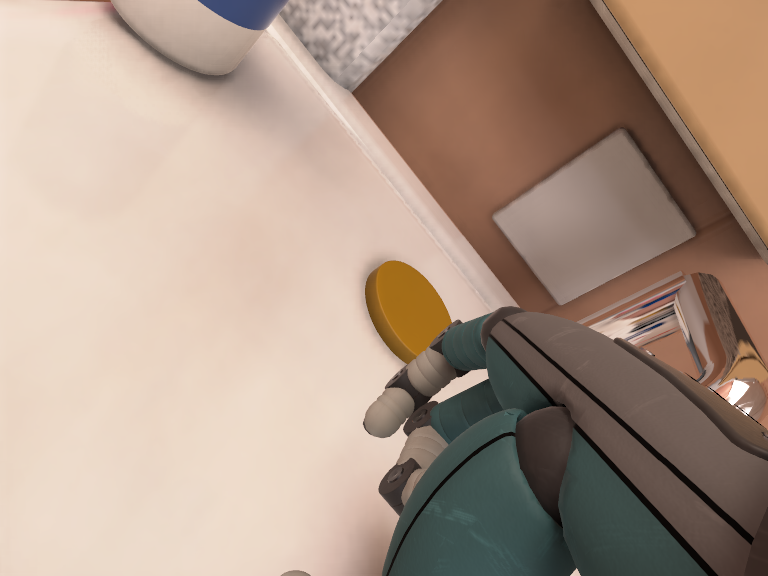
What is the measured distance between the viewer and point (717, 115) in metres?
0.269

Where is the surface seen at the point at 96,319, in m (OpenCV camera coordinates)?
(-0.098, 0.011, 0.172)

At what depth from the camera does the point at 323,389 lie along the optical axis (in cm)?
23.4

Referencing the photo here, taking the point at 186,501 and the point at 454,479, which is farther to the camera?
the point at 186,501

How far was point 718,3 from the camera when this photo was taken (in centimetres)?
24.9

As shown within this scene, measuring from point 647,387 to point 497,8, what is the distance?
43.8 centimetres

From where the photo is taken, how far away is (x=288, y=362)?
0.742ft

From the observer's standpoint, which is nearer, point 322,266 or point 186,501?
point 186,501

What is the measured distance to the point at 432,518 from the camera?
7.7 centimetres

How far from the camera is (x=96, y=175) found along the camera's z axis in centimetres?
20.1

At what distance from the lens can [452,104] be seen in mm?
472

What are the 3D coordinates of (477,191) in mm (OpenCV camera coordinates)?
(93, -96, 501)

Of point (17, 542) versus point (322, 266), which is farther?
point (322, 266)

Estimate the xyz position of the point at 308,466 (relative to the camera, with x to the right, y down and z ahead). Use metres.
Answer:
(-0.031, 0.073, 0.206)

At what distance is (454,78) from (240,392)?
14.59 inches

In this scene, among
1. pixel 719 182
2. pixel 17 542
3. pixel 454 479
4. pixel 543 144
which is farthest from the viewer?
pixel 543 144

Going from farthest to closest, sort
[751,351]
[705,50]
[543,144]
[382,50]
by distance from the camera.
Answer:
1. [543,144]
2. [382,50]
3. [751,351]
4. [705,50]

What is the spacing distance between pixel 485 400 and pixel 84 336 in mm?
131

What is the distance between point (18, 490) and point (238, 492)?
66mm

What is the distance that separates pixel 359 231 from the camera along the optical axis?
12.86 inches

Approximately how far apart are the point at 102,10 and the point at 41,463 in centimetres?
23.3

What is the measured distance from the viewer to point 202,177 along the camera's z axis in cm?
24.5

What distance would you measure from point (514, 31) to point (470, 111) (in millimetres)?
74
